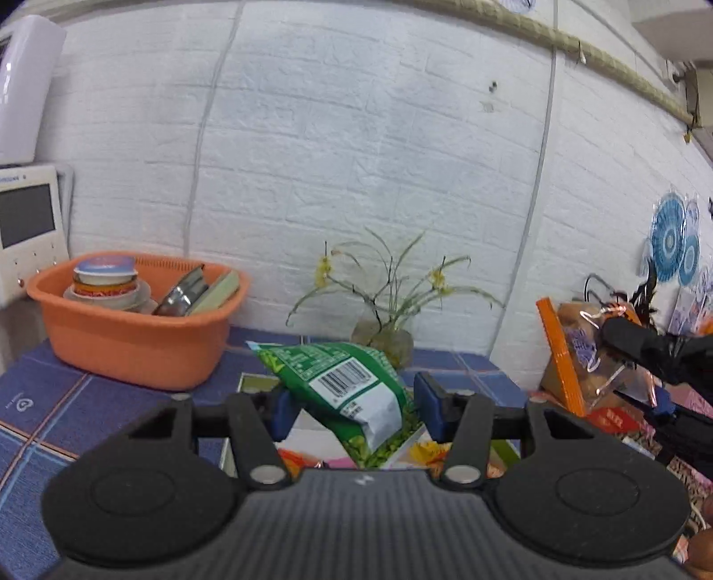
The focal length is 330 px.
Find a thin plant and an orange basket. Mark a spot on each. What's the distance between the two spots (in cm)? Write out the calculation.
Thin plant: pixel (391, 303), depth ≈ 54.9 cm
Orange basket: pixel (134, 353), depth ≈ 31.9 cm
Difference across the image ≈ 32.2 cm
Depth difference = 54.9 - 31.9 = 23.0 cm
Distance = sqrt(difference across the image^2 + depth difference^2) = sqrt(32.2^2 + 23.0^2) = 39.6 cm
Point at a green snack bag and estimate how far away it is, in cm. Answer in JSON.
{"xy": [343, 379], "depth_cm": 12.9}
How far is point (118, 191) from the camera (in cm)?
47.7
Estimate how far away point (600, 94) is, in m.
0.578
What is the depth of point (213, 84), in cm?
45.8
